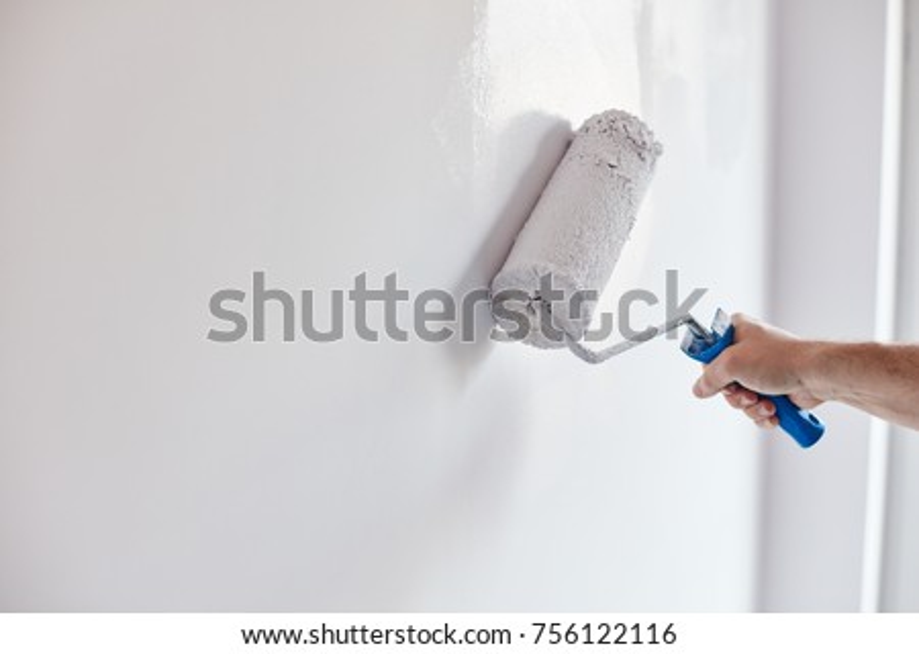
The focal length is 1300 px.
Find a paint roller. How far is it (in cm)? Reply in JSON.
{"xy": [593, 250], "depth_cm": 98.9}
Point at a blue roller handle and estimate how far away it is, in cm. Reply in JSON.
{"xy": [783, 403], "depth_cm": 109.0}
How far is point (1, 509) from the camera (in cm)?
77.5
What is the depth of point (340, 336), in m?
0.904
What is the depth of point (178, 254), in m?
0.816
